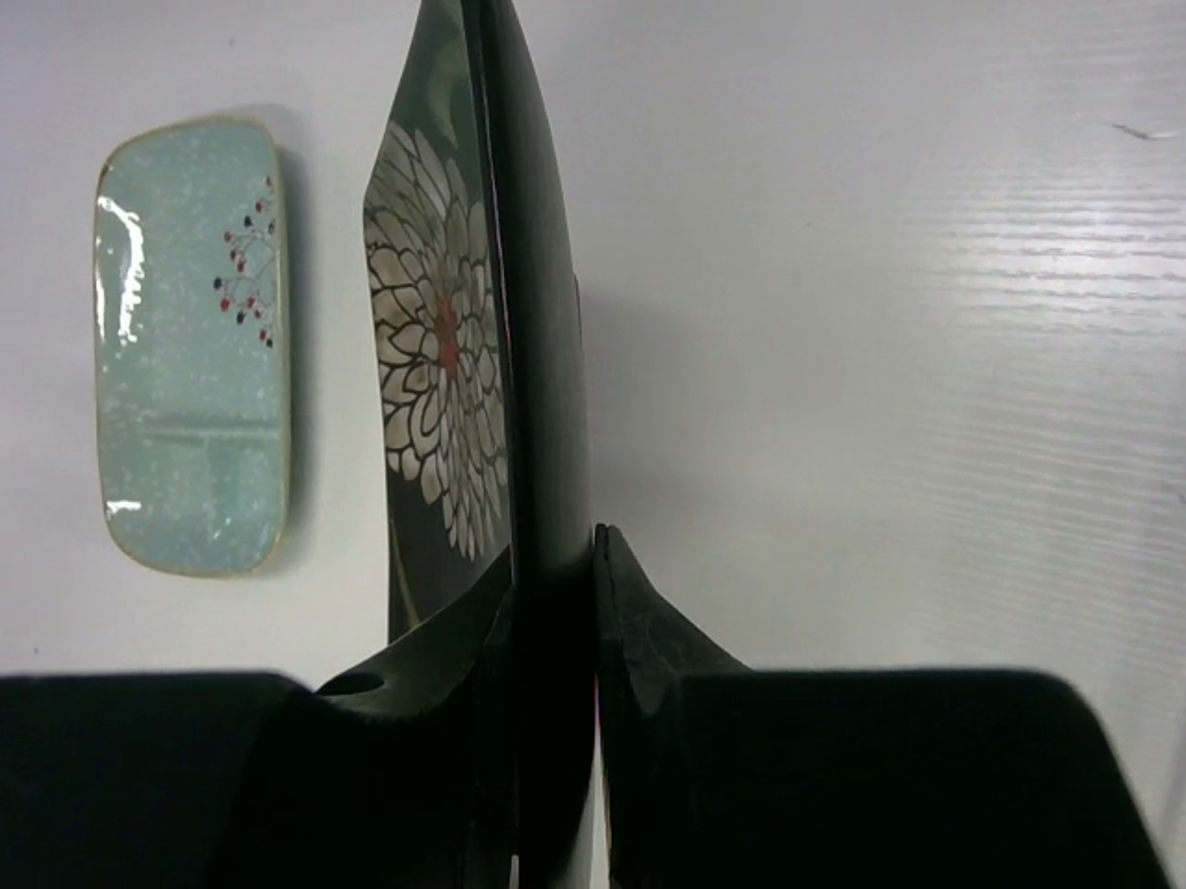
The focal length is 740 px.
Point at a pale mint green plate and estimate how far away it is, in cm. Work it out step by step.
Pixel: (191, 300)
Opposite edges: (186, 125), (198, 575)
Span in the image = sqrt((198 - 186)^2 + (575 - 125)^2) = 450 px
Real span: about 21.6 cm
Depth = focal length * real span / span in the image = 740 * 21.6 / 450 = 35.5 cm
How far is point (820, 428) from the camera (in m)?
0.249
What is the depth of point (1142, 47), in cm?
21.0
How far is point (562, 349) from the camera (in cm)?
10.7
